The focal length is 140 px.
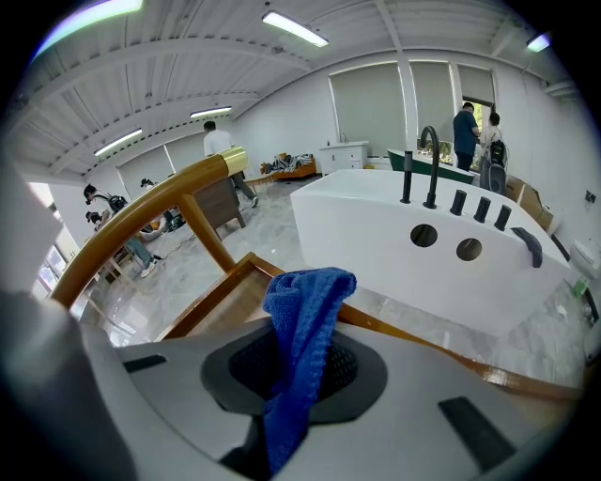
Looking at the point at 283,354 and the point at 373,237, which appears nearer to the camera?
the point at 283,354

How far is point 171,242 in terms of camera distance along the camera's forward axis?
2.395 meters

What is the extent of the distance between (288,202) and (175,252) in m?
2.173

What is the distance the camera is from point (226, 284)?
0.165 meters

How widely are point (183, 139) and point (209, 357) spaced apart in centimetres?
565.1

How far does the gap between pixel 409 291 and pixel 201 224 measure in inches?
35.94

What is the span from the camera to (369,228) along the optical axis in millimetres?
619

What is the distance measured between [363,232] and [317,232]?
28.5cm

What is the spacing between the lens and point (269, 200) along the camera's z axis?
282.3 centimetres

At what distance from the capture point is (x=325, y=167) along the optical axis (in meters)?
3.103

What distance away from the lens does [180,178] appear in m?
0.107

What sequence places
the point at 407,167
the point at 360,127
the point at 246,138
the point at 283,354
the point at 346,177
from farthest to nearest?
the point at 246,138
the point at 360,127
the point at 346,177
the point at 407,167
the point at 283,354

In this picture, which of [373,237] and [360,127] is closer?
[373,237]

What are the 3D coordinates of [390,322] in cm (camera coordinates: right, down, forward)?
(51.3, 40.7, 65.8)

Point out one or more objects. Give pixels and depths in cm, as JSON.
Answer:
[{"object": "cloth", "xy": [303, 316], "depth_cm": 7.6}]

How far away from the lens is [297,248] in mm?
1367

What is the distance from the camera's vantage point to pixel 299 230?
0.960 m

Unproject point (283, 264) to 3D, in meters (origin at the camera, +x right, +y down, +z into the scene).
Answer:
(-0.125, 0.133, 1.226)
